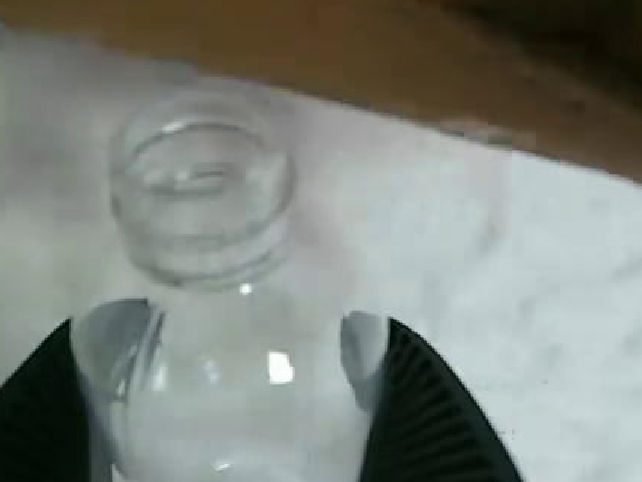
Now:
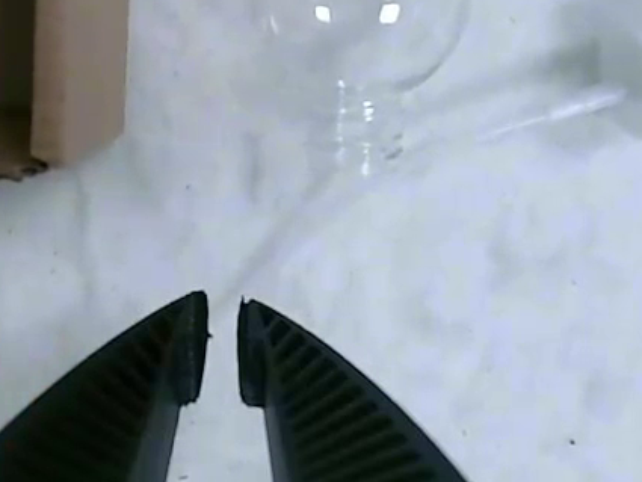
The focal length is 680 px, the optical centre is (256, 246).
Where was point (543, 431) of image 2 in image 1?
out of view
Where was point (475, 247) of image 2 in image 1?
out of view
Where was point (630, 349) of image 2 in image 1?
out of view
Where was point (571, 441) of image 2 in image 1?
out of view
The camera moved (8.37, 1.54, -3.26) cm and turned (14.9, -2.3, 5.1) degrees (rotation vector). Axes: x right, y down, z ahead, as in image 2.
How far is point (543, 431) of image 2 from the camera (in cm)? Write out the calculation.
Same point in image 1: out of view, so can't triangulate
Depth ≈ 17.4 cm
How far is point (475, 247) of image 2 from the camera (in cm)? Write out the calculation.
Same point in image 1: out of view, so can't triangulate
Depth ≈ 16.2 cm
